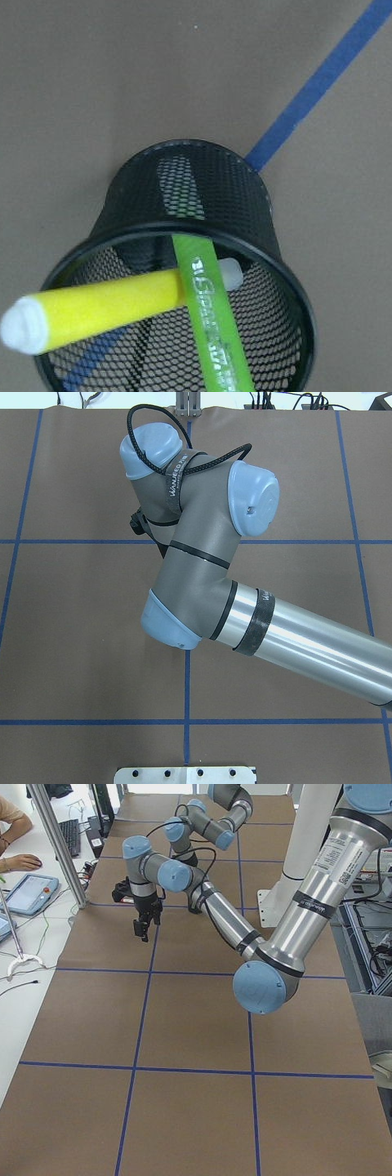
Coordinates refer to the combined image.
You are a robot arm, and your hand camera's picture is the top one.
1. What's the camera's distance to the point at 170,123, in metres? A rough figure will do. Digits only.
0.23
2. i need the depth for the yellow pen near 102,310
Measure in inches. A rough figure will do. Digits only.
6
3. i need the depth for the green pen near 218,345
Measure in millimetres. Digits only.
172
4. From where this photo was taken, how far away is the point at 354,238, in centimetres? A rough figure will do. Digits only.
25
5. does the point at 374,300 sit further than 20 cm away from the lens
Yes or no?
Yes
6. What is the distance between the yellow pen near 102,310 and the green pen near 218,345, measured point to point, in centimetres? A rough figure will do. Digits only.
4
